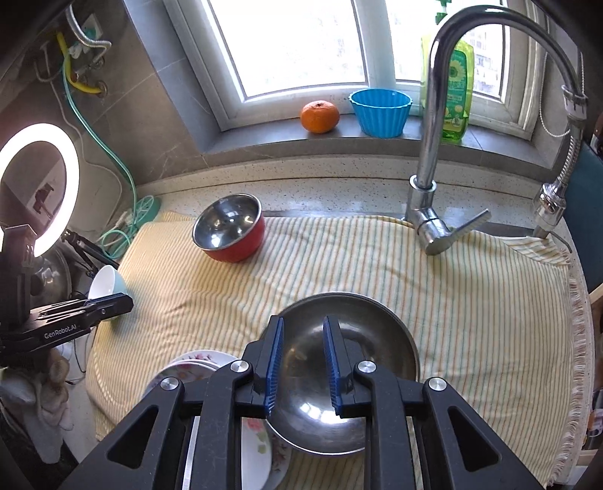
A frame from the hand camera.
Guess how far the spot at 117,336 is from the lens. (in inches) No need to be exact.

around 13 in

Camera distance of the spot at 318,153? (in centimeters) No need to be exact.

around 41 cm

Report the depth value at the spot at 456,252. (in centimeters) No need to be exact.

around 27 cm

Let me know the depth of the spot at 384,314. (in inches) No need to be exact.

around 7 in

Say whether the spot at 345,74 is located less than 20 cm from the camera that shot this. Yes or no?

no

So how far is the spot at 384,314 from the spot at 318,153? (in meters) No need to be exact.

around 0.34 m

